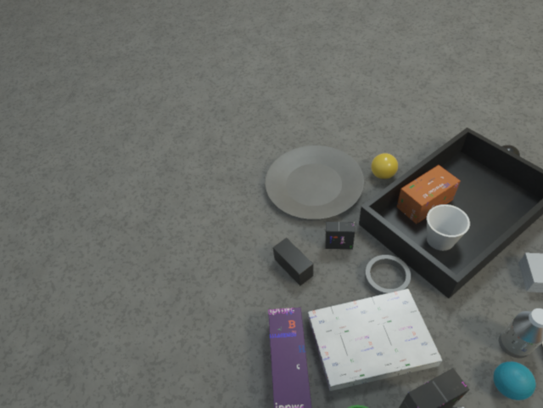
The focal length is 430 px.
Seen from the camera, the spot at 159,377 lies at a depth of 35.1 in.
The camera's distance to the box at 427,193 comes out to 40.8 in.
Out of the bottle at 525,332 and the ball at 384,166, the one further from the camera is the ball.
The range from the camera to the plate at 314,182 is 46.4 in.
